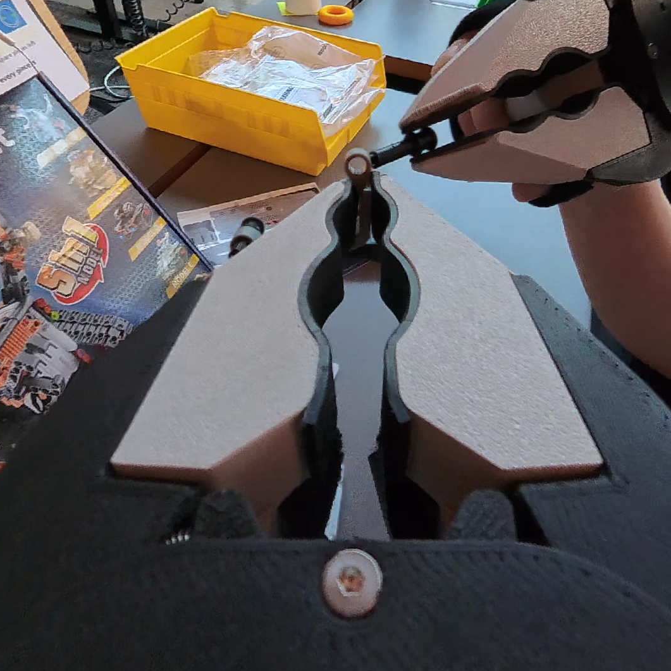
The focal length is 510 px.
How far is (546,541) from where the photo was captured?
0.062 metres

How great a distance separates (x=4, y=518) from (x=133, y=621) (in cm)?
2.4

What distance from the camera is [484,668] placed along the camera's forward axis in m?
0.051

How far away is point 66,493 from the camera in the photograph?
0.229 feet

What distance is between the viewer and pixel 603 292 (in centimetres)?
36.6

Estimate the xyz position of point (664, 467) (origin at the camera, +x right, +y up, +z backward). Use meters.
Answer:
(0.042, -0.015, -0.067)

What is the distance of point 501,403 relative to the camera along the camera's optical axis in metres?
0.074

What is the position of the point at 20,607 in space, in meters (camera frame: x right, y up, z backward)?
(-0.032, -0.026, -0.061)

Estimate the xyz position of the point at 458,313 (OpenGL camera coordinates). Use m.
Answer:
(0.021, 0.005, -0.087)

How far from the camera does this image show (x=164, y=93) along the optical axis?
24.10 inches

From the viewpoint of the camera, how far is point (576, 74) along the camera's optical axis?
185mm

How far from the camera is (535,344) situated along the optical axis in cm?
8.1

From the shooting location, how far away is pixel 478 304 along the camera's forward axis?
8.9 centimetres
